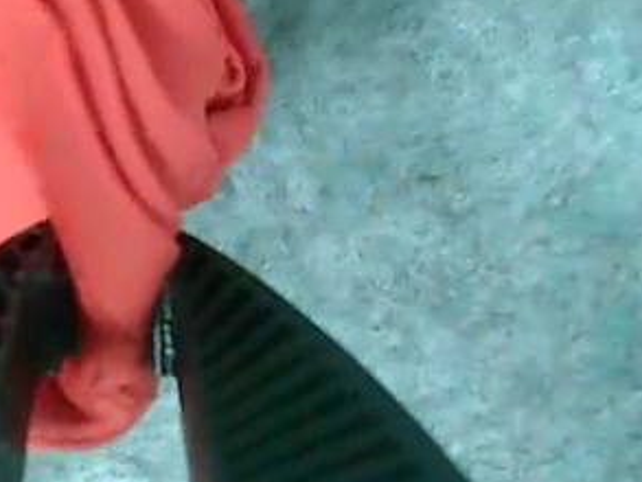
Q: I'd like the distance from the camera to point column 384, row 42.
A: 148 mm
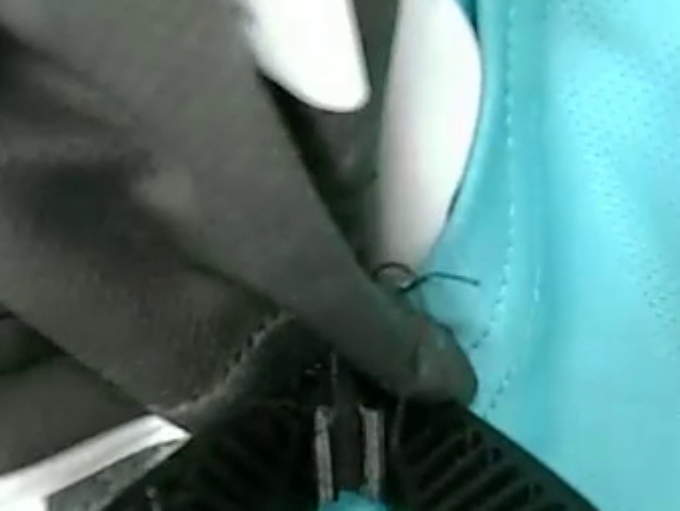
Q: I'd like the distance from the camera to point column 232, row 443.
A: 110 mm
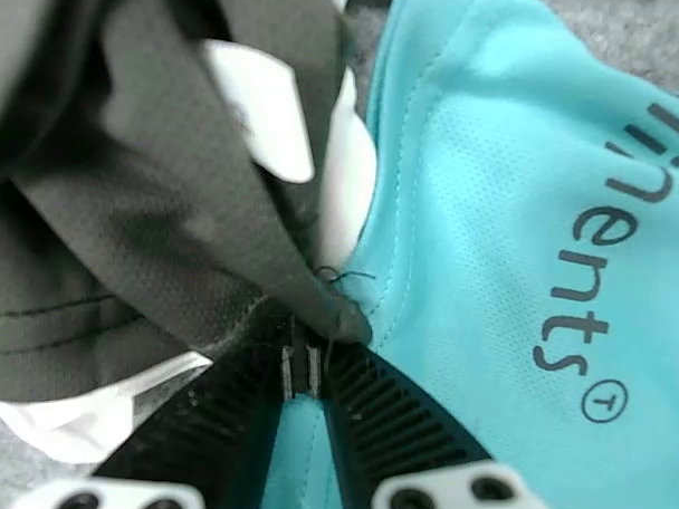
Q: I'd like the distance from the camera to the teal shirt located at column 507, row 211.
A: 128 mm
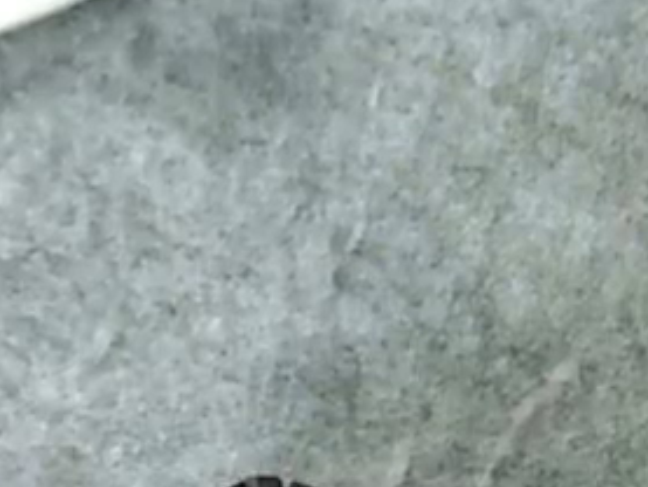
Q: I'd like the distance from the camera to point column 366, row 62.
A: 135 mm
